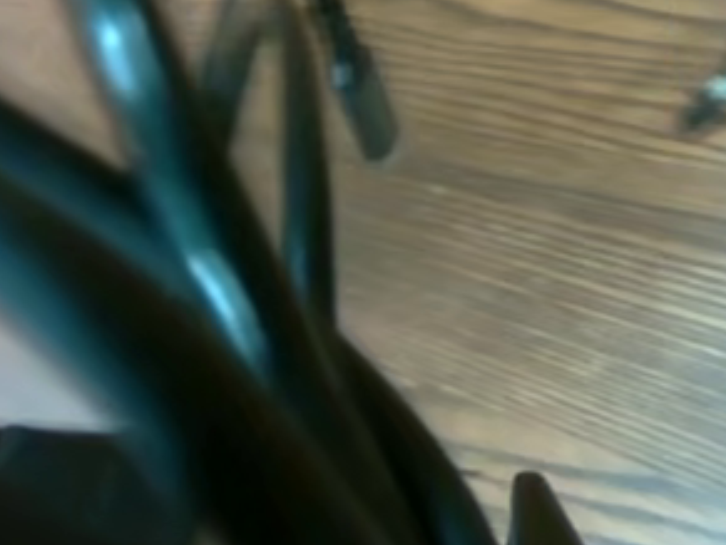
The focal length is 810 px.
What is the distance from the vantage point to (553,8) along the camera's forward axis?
0.964 feet

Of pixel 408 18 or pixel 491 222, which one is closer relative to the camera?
pixel 491 222

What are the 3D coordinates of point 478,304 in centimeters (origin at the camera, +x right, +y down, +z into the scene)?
(4.6, 1.3, 31.8)

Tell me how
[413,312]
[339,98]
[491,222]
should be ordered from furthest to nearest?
[339,98] > [413,312] > [491,222]

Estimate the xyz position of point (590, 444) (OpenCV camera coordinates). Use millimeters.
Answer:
(82, 62, 286)

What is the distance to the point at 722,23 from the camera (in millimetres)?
251

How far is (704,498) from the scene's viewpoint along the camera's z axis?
258 millimetres

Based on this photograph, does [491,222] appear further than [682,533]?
Yes

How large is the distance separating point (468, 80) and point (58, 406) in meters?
0.34

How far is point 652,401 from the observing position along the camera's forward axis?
0.884 ft

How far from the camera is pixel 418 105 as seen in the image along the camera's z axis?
33.8 cm

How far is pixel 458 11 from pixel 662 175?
114 millimetres

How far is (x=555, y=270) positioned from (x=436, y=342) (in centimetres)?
6.3

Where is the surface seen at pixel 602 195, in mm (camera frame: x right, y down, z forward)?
(87, -28, 281)

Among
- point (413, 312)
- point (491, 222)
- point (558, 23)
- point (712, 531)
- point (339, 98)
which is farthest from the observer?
point (339, 98)

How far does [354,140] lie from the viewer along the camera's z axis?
36.2 centimetres

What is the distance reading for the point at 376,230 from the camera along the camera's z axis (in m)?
0.35

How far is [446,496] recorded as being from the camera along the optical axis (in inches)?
3.39

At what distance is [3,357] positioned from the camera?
567mm

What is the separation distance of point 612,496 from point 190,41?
1.040 ft

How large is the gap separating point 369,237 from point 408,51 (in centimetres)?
8.2

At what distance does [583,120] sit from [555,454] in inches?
4.86

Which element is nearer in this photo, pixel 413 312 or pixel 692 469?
pixel 692 469
